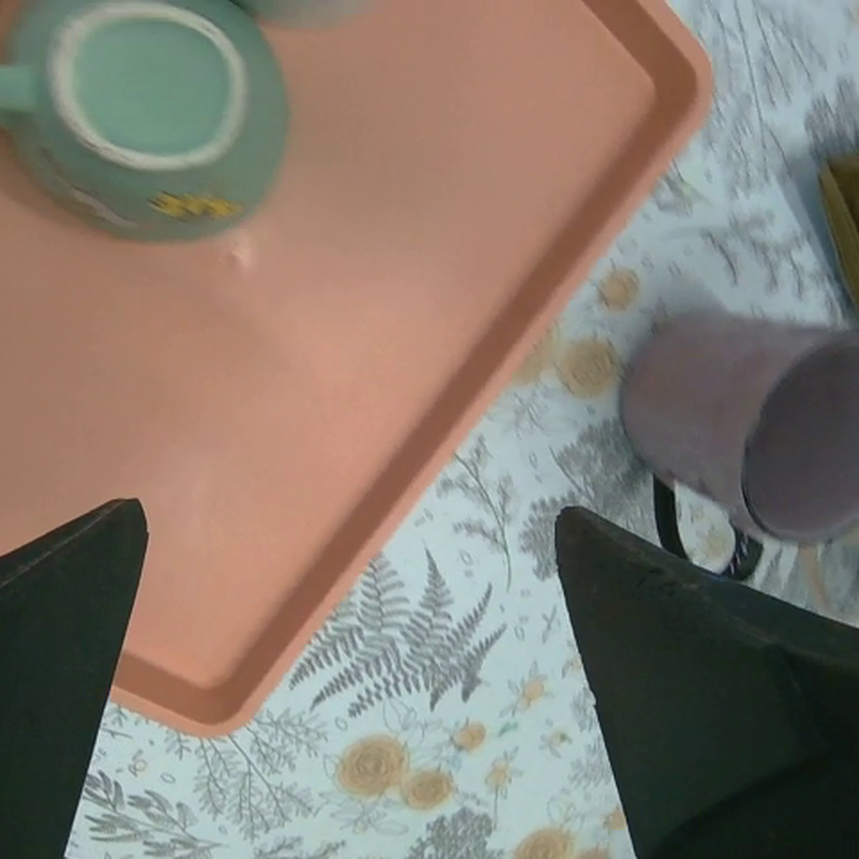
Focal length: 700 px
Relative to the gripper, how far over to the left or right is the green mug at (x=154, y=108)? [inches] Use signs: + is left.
2.1
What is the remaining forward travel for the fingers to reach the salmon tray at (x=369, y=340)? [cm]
13.3
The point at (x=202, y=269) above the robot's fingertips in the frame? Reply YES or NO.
YES
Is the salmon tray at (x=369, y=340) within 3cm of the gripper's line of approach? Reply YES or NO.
NO
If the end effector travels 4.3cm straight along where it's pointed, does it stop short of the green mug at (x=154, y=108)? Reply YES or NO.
YES
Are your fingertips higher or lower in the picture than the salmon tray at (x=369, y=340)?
lower
